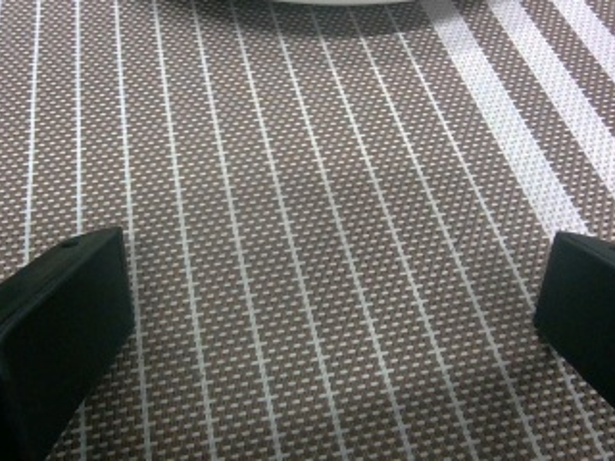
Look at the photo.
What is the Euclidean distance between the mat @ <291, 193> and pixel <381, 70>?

Approx. 2.1 in

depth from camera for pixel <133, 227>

Approx. 4.1 in

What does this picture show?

The picture shows a brown and white striped woven surface between two dark gripper fingers, with the edge of a pale, curved object at the top.

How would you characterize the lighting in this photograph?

The lighting is uneven, with soft shadows falling across parts of the surface.

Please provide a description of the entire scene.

A brown woven surface with pale stripes, some thin and some wide, fills most of the view. Dark gripper fingers enter from the left and right edges. Part of a pale object with a curved rim is visible at the top edge.

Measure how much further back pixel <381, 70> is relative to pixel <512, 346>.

Approx. 1.4 in

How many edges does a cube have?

Twelve edges.

